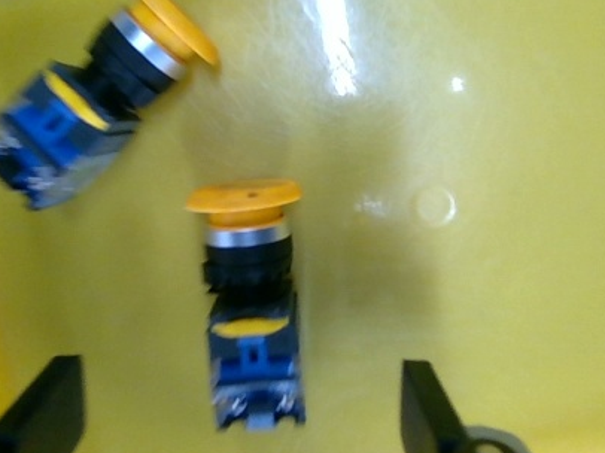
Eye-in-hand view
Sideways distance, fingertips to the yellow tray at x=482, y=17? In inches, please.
right 3

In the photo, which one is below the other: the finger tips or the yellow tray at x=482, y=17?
the finger tips

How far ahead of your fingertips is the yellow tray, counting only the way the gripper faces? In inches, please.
2

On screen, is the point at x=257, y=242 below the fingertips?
no

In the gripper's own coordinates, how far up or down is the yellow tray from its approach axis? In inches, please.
up 4

